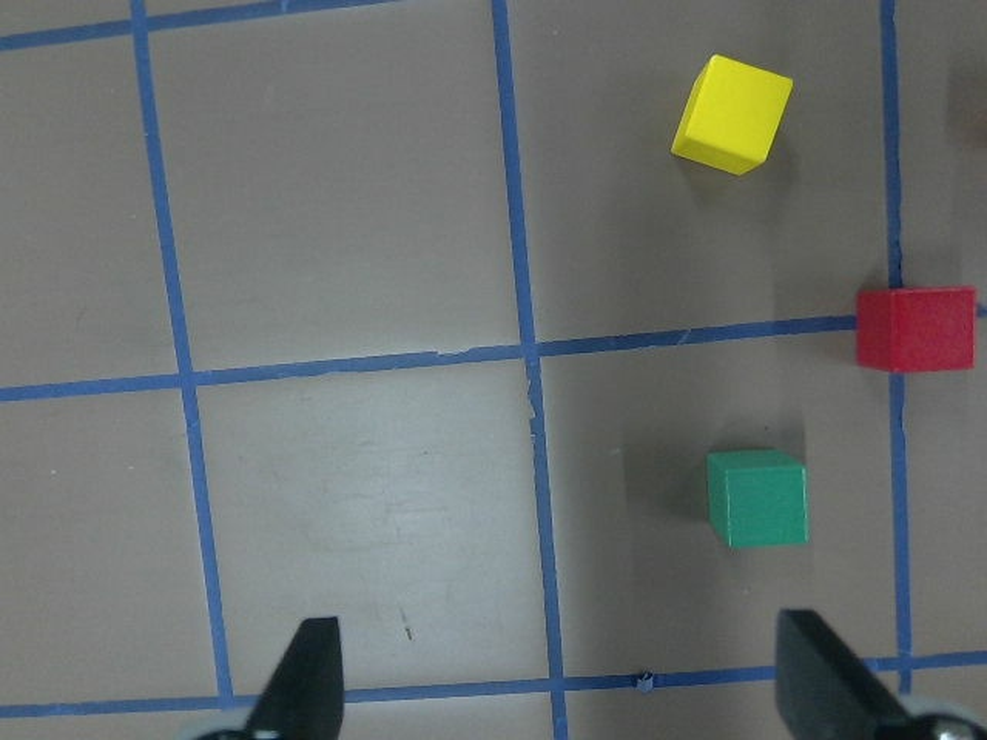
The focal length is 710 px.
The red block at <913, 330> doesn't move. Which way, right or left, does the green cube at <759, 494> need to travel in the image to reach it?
Right.

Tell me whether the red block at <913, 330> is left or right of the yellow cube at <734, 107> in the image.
Right.

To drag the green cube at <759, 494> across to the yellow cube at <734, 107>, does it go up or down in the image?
Up.

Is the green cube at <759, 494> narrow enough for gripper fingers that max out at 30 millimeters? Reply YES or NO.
NO.

